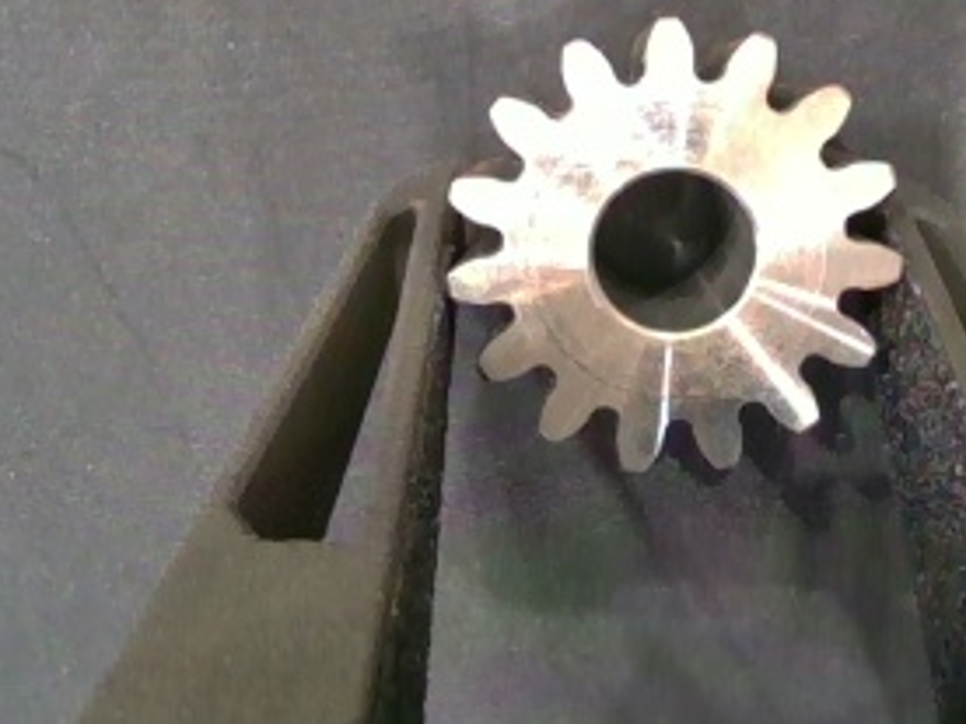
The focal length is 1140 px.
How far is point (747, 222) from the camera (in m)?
0.113
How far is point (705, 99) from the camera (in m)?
0.111
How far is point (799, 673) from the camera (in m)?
0.139
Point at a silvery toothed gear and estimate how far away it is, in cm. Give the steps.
Pixel: (680, 138)
Opposite edges: (663, 19), (679, 421)
Apparent size = √((679 − 663)² + (421 − 19)²) = 402 px
Actual size ≈ 4.0 cm
Distance = focal length × actual size / apparent size = 1140 × 4.0 / 402 = 11.3 cm
